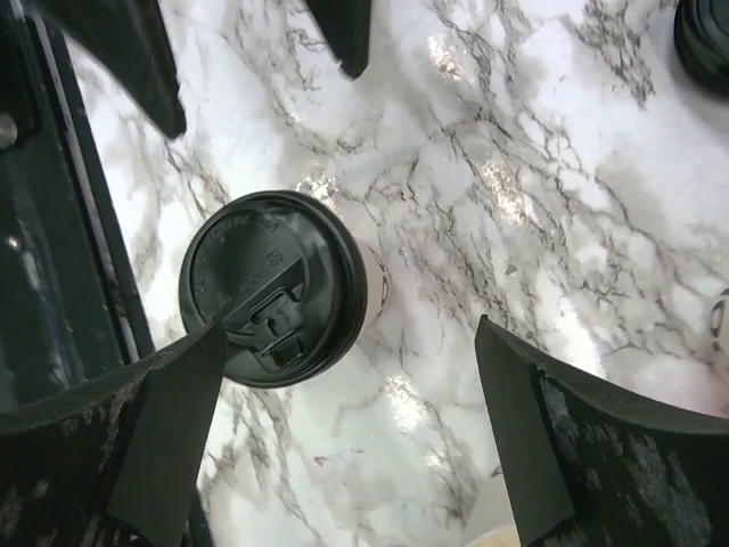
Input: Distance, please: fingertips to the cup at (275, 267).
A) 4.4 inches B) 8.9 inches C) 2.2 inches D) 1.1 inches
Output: C) 2.2 inches
